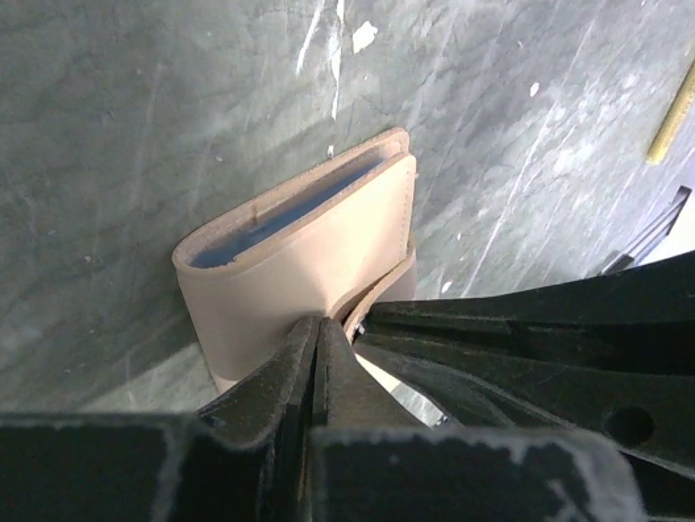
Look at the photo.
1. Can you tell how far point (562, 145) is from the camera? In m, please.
0.270 m.
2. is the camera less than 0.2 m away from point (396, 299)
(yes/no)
Yes.
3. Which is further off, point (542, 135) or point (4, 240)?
Point (542, 135).
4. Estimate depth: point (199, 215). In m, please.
0.121 m.
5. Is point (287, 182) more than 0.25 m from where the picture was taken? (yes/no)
No.
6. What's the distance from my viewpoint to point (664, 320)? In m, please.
0.110 m.
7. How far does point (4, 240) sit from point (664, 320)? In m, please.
0.133 m.
